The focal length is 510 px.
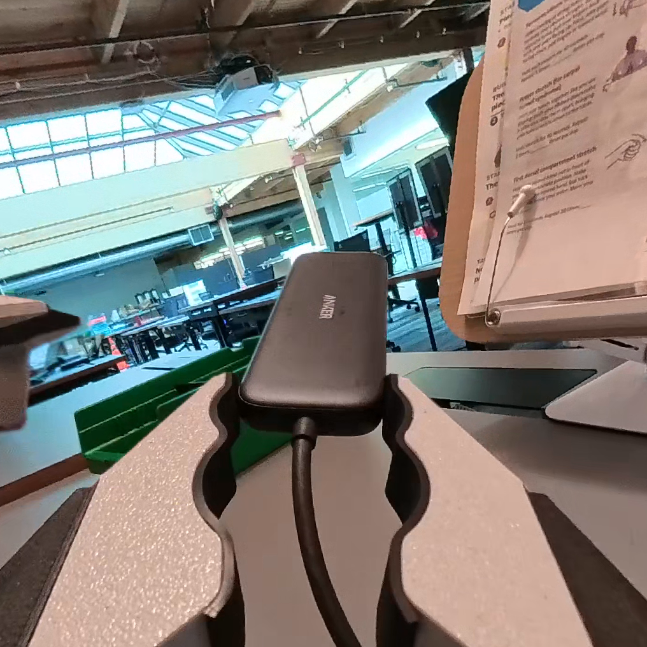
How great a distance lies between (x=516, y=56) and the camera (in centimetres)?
42.8

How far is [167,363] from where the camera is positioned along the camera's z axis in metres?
1.64

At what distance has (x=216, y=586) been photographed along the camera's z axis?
0.219 feet

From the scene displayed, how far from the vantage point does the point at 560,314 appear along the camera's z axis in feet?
1.06

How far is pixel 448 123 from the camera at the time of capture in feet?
6.72

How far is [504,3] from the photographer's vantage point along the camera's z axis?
1.483 ft

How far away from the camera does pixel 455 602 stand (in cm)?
6.5
